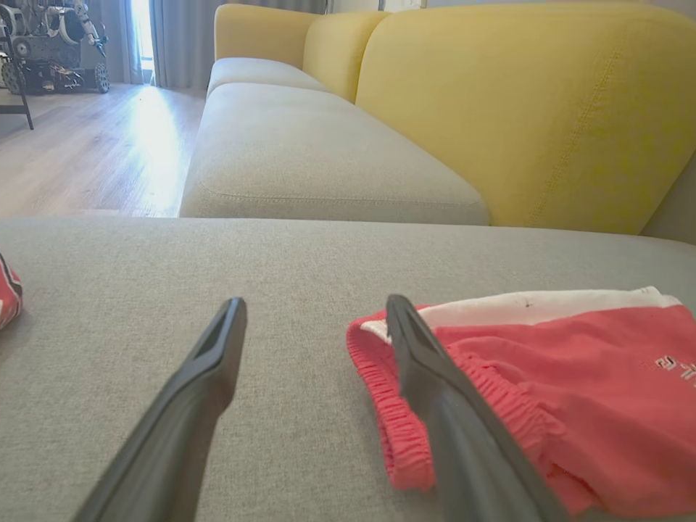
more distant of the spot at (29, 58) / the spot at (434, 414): The spot at (29, 58).
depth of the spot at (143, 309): 23.6 cm.
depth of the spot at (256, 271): 29.5 cm.
